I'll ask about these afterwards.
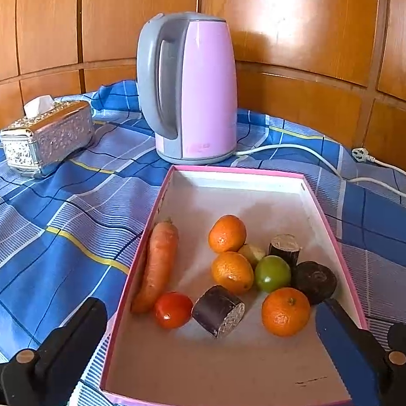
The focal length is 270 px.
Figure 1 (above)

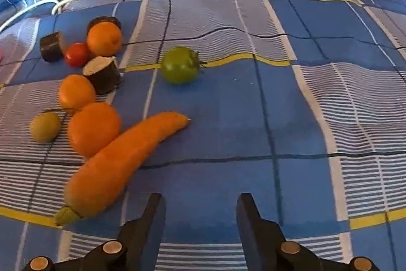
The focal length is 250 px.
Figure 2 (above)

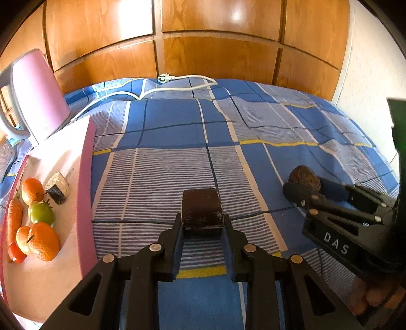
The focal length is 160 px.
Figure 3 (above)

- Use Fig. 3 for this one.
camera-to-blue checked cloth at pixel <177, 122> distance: 234 mm
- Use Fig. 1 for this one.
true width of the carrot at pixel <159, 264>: 24 mm
